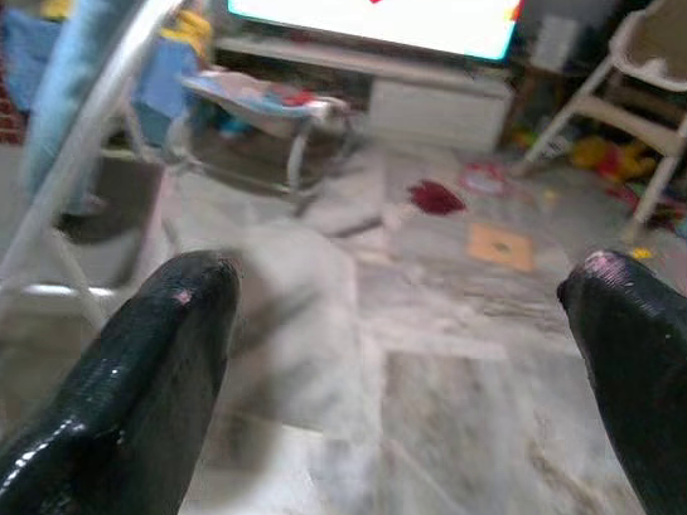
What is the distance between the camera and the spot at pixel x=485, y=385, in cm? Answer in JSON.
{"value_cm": 115.5}
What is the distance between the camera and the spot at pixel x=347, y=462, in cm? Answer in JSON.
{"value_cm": 96.0}
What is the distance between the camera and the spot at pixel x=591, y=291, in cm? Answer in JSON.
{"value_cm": 9.2}
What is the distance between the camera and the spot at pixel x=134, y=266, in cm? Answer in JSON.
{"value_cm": 73.9}
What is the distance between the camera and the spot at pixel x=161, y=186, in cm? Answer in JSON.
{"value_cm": 90.7}
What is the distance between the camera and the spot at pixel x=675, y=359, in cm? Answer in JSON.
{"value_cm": 6.8}
